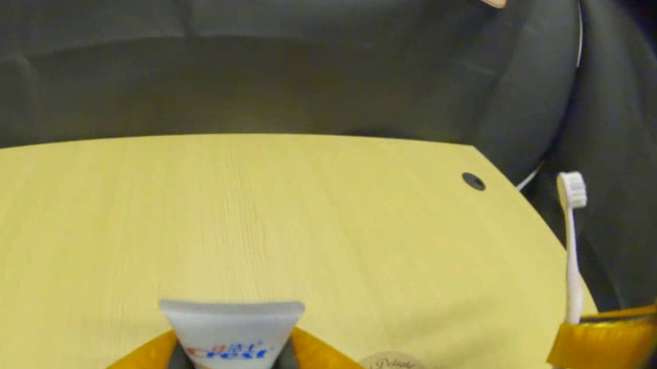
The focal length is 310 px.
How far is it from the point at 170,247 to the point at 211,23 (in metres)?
0.41

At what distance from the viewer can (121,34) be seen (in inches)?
14.80

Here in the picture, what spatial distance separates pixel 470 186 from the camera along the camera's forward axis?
633mm

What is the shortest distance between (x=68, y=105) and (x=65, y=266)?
0.39 meters

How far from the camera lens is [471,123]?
2.514 feet

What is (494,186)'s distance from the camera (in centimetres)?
67.7

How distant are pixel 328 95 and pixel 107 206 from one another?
1.518 ft

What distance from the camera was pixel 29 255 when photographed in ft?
0.73

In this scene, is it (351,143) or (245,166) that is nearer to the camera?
(245,166)

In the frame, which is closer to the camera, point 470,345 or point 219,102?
point 470,345

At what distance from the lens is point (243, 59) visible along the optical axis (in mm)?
489

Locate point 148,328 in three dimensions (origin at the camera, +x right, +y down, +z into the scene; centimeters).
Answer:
(-16.0, 15.7, 22.2)

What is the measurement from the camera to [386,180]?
55.8 centimetres

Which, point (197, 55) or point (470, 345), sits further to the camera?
point (197, 55)

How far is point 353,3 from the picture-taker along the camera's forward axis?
1.545 ft

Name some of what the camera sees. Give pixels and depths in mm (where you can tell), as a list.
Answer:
- white toothpaste tube (232,351): 86 mm
- pale wooden desktop (56,254): 241 mm
- toothbrush (570,265)

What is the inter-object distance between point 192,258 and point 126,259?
7.8cm

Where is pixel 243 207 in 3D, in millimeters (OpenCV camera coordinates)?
(-115, 36, 404)
